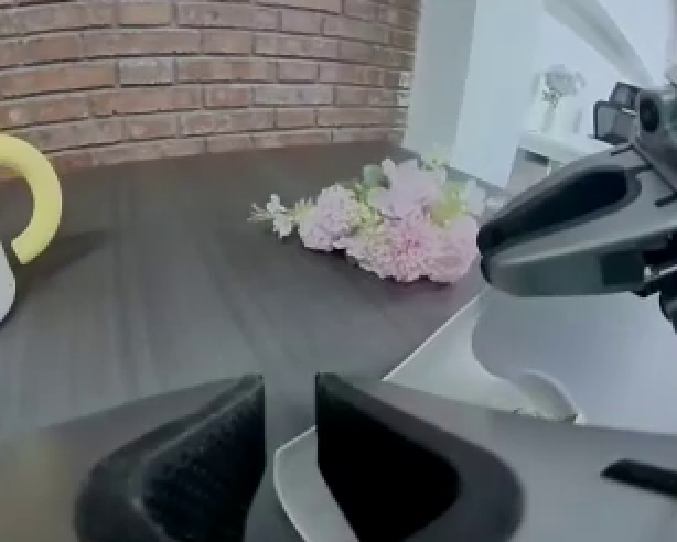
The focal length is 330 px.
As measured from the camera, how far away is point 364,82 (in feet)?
2.71

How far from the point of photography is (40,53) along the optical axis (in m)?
0.37

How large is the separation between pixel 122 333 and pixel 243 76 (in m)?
0.64

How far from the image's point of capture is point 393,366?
227 mm

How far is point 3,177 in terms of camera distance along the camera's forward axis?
43.3 centimetres

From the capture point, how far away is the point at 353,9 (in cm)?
68.8

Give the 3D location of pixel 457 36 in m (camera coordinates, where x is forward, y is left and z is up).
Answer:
(0.757, -0.345, 0.617)

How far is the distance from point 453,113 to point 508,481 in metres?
0.98

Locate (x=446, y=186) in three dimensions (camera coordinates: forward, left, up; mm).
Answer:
(285, -96, 73)

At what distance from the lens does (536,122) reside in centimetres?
143.1

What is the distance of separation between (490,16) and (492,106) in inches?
10.64

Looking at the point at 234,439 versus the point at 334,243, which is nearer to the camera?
the point at 234,439

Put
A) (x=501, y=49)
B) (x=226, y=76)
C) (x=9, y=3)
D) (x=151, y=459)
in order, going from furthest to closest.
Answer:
(x=501, y=49), (x=226, y=76), (x=9, y=3), (x=151, y=459)

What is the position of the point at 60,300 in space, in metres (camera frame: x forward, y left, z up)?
(0.215, 0.220, -0.032)

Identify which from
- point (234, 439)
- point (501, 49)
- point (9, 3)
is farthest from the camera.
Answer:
point (501, 49)

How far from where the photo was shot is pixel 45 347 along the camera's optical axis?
0.588 feet

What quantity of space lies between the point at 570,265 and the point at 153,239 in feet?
1.11

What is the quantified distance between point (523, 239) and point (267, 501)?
0.18 metres

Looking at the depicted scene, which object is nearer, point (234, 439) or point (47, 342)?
point (234, 439)

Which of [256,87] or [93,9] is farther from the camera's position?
[256,87]

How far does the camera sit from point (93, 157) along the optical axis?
53.3 cm

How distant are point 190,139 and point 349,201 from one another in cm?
52.9

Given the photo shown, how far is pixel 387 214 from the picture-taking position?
28.5 cm
